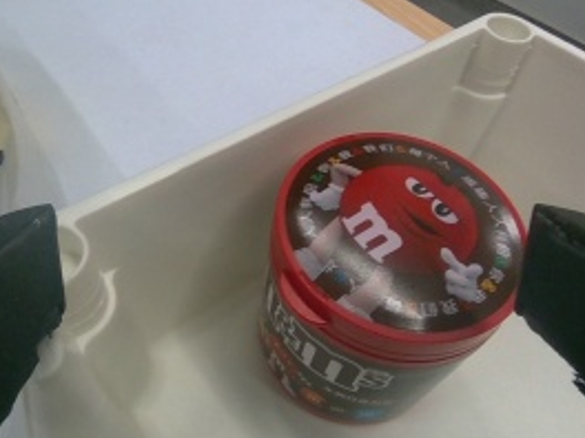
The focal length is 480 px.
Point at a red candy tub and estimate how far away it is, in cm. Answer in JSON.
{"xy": [393, 270], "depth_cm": 11.0}
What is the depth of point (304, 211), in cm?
12.1
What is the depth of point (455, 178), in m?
0.129
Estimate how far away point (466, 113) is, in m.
0.193
